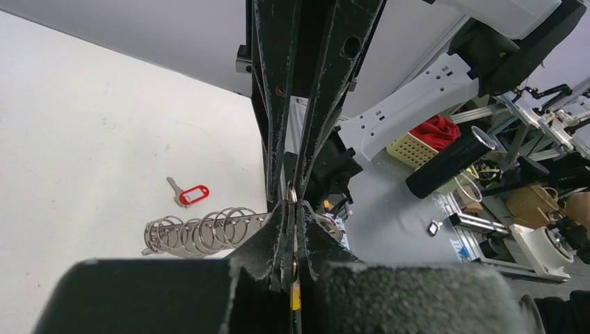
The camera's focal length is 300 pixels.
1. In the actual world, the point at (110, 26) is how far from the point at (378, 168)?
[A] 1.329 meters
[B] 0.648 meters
[B]
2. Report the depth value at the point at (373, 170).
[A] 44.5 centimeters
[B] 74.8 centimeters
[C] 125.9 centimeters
[B]
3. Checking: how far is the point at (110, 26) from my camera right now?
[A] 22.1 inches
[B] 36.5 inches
[A]
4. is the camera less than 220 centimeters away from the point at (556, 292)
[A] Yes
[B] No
[A]
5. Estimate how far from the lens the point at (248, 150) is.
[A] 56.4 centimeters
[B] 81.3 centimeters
[A]
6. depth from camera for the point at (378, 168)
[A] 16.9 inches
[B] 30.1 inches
[B]
